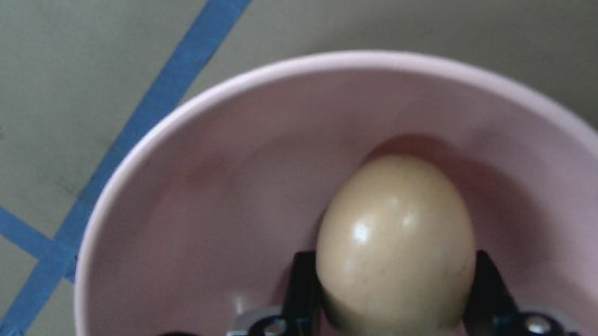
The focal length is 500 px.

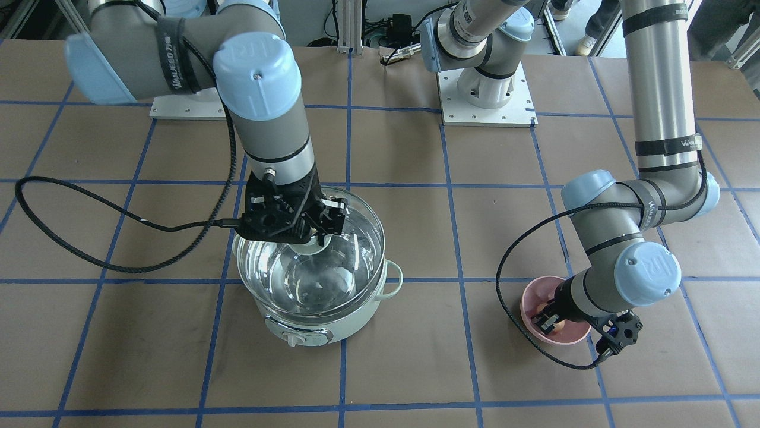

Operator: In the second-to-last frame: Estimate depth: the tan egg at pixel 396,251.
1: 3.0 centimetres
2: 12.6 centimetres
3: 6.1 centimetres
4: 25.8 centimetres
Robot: 2
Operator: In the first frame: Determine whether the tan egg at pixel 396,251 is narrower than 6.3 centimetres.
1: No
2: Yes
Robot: 2
